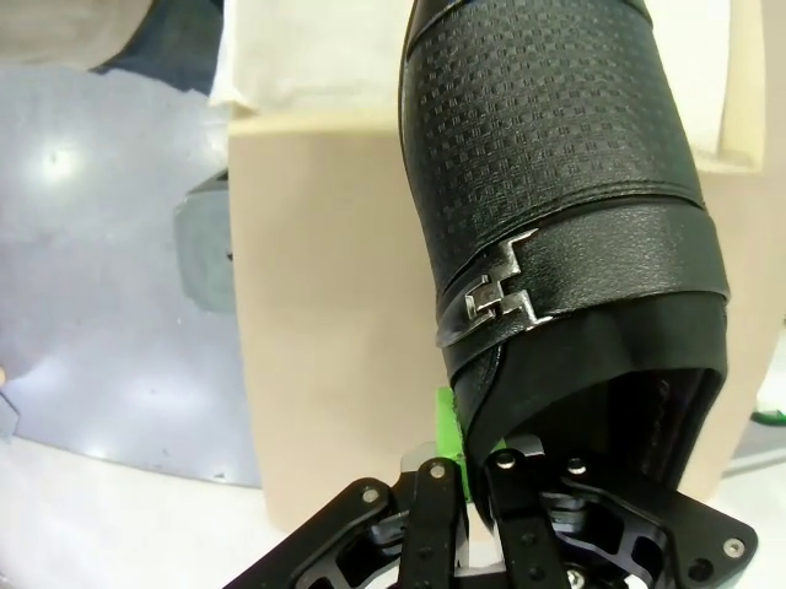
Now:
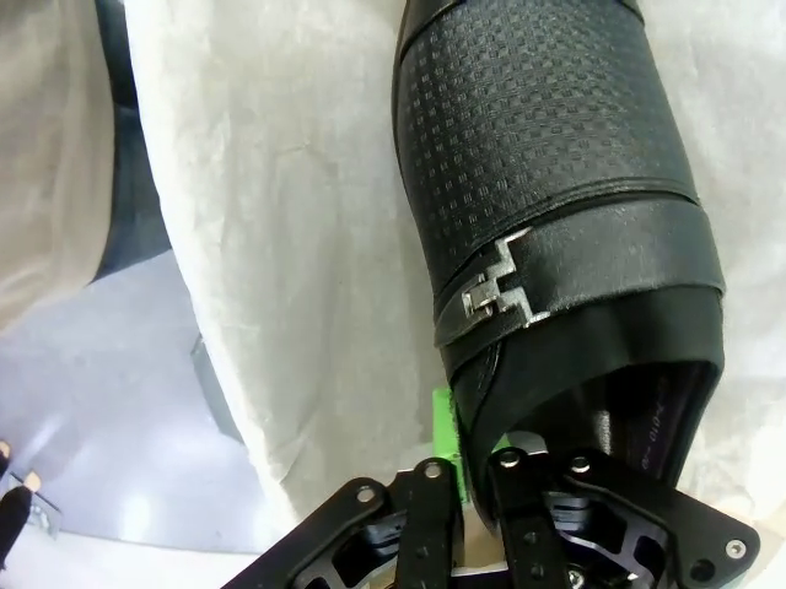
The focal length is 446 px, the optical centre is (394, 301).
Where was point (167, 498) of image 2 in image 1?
[123, 406]
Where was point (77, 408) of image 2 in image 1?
[55, 299]
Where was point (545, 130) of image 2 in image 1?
moved
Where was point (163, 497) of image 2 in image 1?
[119, 404]
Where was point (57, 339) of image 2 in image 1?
[50, 226]
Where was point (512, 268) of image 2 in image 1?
moved
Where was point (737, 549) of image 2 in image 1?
on the gripper
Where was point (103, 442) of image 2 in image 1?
[72, 338]
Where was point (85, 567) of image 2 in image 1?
[31, 479]
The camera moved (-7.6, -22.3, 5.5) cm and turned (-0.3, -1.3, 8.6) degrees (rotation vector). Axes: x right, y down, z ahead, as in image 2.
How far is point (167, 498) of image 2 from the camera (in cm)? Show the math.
Same point in image 1: (123, 406)
Lens distortion: too large to triangulate
Estimated depth ≈ 151.5 cm
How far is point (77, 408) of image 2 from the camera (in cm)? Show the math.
Same point in image 1: (55, 299)
Lens distortion: too large to triangulate
Estimated depth ≈ 134.5 cm
